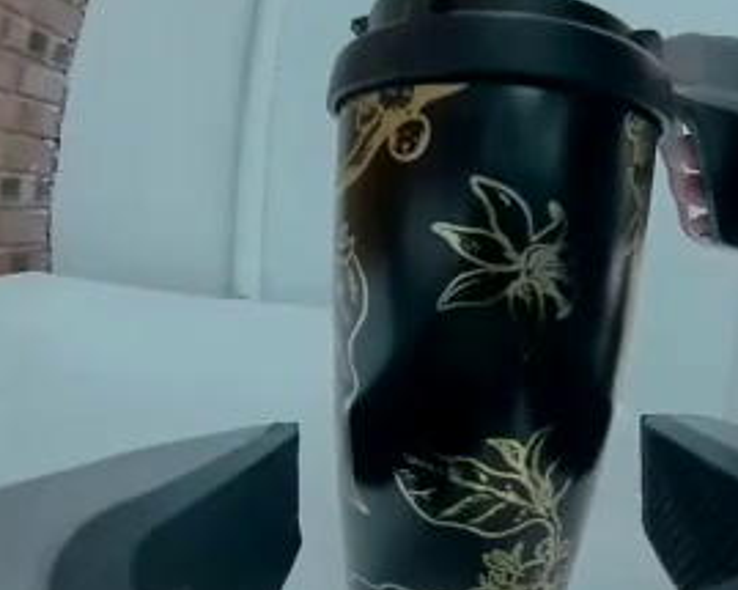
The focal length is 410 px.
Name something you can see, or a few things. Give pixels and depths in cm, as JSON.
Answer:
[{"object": "black bottle", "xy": [486, 380], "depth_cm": 7.1}]

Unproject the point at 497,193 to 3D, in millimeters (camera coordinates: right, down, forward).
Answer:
(21, -16, 64)

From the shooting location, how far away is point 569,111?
6.9 cm

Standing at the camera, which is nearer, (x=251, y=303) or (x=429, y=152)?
(x=429, y=152)

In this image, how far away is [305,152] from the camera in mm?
613

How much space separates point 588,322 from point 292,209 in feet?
1.968

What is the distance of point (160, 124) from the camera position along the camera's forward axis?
24.88 inches

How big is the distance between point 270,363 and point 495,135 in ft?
1.875

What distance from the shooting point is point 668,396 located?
0.616 meters

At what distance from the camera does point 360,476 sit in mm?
90

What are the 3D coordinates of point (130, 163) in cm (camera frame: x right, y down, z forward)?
(-40.5, -20.4, 65.0)

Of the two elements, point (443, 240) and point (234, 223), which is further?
point (234, 223)

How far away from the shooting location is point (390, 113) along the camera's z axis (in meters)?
0.069

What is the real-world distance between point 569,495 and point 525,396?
3.2 centimetres

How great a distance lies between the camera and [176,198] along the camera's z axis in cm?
64.9

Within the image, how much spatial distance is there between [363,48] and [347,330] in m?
0.055

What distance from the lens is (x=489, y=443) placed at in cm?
7.3
